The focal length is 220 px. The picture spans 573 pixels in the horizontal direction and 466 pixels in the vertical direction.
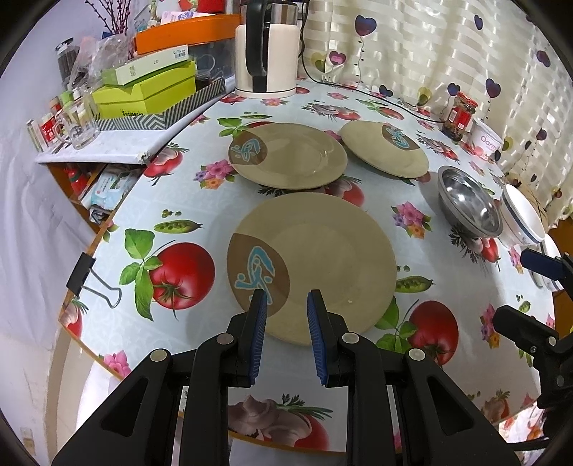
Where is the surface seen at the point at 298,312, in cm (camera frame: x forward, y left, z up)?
(16.5, -1.0, -5.5)

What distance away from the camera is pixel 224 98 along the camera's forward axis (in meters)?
0.40

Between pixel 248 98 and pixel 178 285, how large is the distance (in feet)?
1.37

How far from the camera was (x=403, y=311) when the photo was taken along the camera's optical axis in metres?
0.17

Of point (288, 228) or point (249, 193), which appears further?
point (249, 193)

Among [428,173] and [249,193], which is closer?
[249,193]

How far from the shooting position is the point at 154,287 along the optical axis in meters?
0.17

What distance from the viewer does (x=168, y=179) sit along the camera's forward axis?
0.25 m

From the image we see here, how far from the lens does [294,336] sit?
0.15 metres

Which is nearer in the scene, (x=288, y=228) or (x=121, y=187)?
(x=288, y=228)

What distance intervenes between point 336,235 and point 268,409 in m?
0.16

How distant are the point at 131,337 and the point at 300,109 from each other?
0.44 m

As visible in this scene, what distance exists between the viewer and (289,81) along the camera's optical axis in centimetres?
39.3

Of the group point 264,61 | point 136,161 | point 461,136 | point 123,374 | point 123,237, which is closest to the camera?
point 123,374

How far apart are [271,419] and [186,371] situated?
0.10 m

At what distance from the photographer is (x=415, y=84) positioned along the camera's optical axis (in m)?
0.44

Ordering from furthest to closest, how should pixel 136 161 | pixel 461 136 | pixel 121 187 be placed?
pixel 121 187, pixel 461 136, pixel 136 161

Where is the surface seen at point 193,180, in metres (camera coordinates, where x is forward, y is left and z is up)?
(0.248, 0.113, 0.075)

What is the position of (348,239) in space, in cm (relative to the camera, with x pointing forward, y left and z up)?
(20.4, -6.0, 0.1)

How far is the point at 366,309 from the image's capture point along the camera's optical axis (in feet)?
0.54

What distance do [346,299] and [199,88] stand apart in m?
0.53

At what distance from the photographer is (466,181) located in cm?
24.6

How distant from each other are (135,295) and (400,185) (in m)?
0.34
